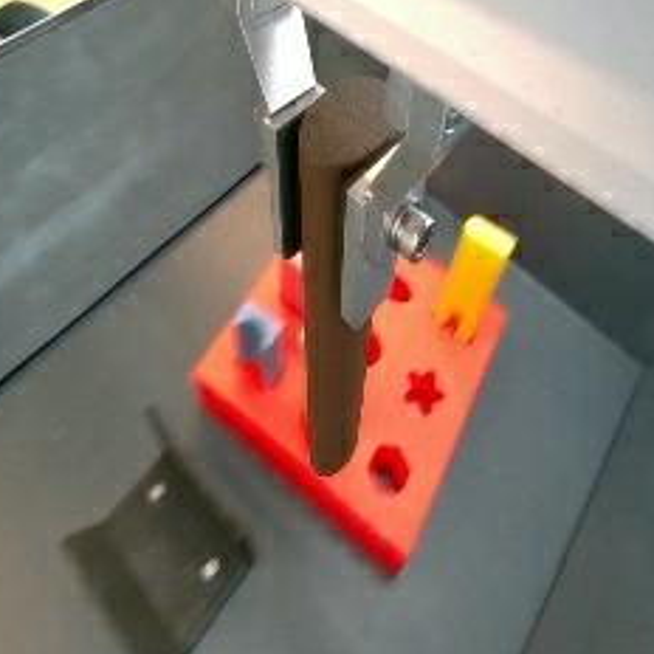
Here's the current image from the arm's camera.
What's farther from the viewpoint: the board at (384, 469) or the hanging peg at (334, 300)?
Farther: the board

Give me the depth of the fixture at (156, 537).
The depth is 39.5 centimeters.

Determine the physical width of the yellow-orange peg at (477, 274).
About 4.0 centimeters, judging by the image.

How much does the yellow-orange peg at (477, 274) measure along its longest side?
It's about 9.9 centimeters long.

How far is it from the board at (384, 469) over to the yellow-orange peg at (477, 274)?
roughly 15.9 centimeters

